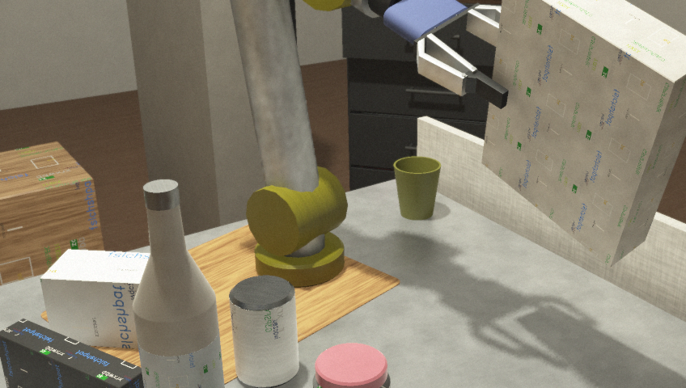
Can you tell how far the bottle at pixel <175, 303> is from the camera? ~29.1 inches
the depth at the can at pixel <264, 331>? ~36.0 inches
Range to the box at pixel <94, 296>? ~39.6 inches
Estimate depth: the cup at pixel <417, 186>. ~52.0 inches
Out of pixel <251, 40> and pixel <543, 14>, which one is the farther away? pixel <251, 40>
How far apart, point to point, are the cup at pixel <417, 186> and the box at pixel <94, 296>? ~21.2 inches
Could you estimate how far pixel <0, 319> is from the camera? ~43.4 inches
